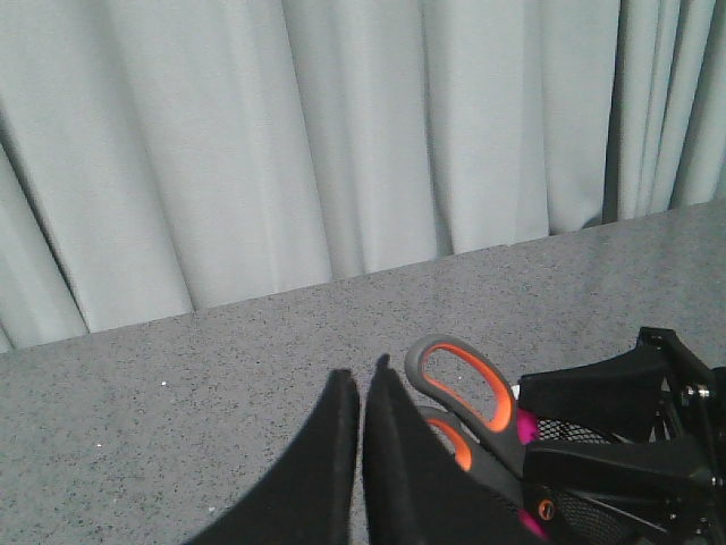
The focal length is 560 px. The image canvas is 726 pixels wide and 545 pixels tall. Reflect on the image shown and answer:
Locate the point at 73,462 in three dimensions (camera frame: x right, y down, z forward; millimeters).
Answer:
(-228, 166, 442)

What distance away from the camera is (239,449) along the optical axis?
445 millimetres

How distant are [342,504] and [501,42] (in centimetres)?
57.6

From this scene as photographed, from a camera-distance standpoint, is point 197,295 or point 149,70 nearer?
point 149,70

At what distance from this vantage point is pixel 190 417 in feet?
1.563

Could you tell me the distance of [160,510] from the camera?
1.316 ft

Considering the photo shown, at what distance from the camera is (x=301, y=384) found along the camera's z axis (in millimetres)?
504

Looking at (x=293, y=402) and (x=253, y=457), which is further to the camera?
(x=293, y=402)

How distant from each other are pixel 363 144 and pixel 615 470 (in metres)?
0.416

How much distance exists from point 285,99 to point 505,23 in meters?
0.233

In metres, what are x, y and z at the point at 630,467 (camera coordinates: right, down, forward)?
(0.108, 0.088, 0.228)

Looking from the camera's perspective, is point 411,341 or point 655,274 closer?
point 411,341

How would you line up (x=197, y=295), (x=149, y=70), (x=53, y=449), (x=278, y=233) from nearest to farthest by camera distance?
1. (x=53, y=449)
2. (x=149, y=70)
3. (x=278, y=233)
4. (x=197, y=295)

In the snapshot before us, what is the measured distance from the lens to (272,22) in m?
0.492

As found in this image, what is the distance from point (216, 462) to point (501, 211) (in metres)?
0.425

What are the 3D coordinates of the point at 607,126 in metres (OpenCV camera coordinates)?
(0.306, -0.155, 0.707)

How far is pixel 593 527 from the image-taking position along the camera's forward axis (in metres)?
0.266

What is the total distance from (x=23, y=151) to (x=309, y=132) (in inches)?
10.08

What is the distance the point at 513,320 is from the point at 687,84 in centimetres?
40.3

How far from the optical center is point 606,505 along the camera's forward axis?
0.240m

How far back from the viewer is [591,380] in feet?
0.908

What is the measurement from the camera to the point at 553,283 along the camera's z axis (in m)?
0.624

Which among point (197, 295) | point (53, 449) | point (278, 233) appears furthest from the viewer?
point (197, 295)
